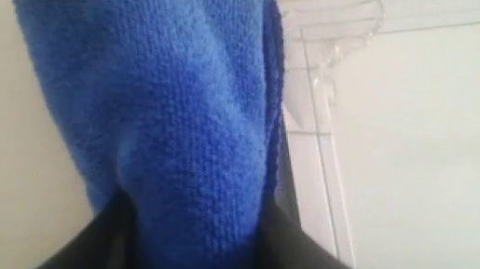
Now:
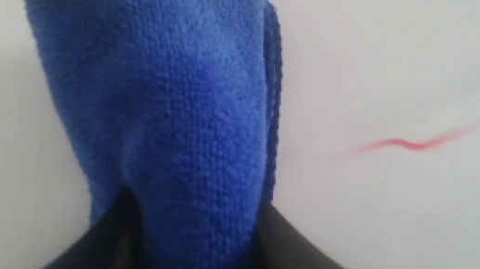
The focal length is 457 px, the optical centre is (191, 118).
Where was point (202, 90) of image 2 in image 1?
moved
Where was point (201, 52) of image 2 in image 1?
moved
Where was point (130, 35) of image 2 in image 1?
moved
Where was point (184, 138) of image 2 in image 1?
moved
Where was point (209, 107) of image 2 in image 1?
moved
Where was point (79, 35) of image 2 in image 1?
moved
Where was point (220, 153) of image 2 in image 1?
moved
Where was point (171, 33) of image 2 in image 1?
moved
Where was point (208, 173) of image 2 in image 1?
moved
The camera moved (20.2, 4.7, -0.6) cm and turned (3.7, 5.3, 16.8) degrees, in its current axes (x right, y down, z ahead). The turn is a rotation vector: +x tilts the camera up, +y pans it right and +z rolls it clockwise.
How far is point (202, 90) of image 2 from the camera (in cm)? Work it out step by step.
In image 1: it moved, so can't triangulate
Depth ≈ 9.7 cm
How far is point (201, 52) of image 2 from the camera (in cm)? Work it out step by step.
In image 1: it moved, so can't triangulate
Depth ≈ 9.9 cm
